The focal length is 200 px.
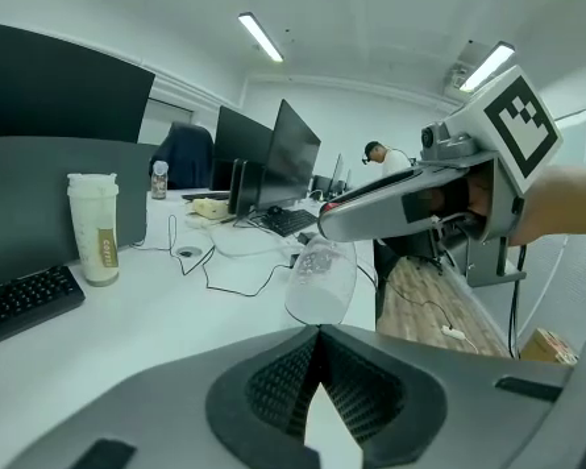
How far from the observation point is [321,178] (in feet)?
5.940

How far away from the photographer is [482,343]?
1.237 metres

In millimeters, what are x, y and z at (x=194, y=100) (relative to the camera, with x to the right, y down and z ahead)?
(-1729, -2256, 2884)

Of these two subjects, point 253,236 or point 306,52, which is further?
point 306,52

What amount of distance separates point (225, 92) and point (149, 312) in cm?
433.7

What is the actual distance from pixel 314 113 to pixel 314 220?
130.25 inches

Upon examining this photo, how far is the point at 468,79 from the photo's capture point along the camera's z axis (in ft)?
5.317

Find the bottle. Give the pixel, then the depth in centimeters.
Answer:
(325,282), 16.5 centimeters

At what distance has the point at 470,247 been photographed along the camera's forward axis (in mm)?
112

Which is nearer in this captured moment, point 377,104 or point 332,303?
point 332,303

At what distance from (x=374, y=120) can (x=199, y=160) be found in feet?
10.809

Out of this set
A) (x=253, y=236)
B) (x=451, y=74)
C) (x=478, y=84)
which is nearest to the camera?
(x=253, y=236)

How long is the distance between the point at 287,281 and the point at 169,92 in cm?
355.6

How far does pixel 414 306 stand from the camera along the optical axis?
5.780ft

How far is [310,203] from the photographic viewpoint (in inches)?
63.41

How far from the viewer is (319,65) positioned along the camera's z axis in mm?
3168

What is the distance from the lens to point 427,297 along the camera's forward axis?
1961mm

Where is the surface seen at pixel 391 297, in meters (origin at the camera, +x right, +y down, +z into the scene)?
(1.026, 0.667, 1.890)
